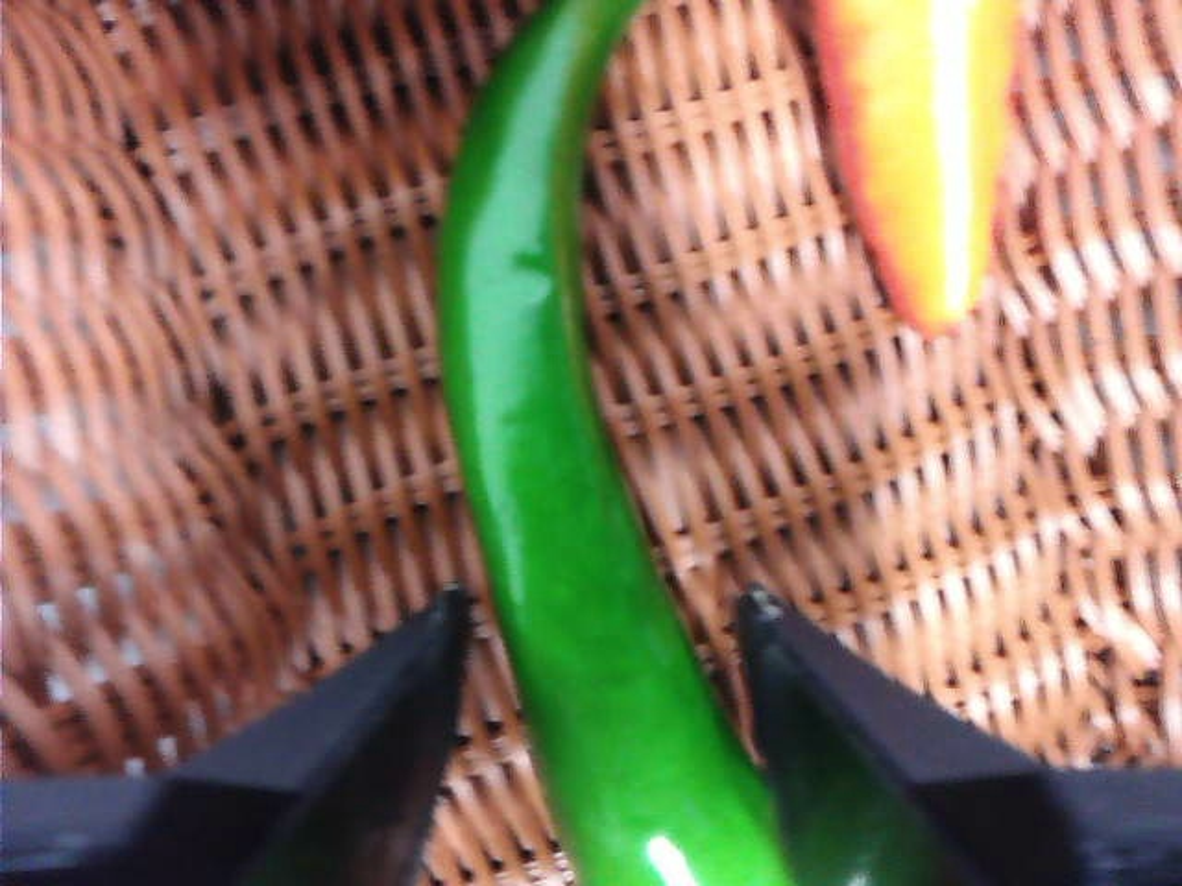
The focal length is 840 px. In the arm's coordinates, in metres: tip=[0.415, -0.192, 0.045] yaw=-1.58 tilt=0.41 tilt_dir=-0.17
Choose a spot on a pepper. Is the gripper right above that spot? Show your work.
Pepper: at (556, 480)
Going straight down, the gripper lands at: (611, 645)
Gap right in the image ~ -0.007 m
Gap up in the image ~ 0.024 m
Image right, in the arm's axes = (cos(yaw), sin(yaw)) = (cos(-1.58), sin(-1.58)) = (-0.009, -1.000)
Image up, in the arm's axes = (-sin(yaw), cos(yaw)) = (1.000, -0.009)
Move = gap right * image right + gap up * image up = -0.007 * (-0.009, -1.000) + 0.024 * (1.000, -0.009) = (0.024, 0.007) m
New position = tip + move = (0.415, -0.192) + (0.024, 0.007) = (0.439, -0.185) m
Distance to move = sqrt(0.024**2 + 0.007**2) = 0.025 m
Lined up (within 0.02 m)? 0.025 >= 0.02, so no
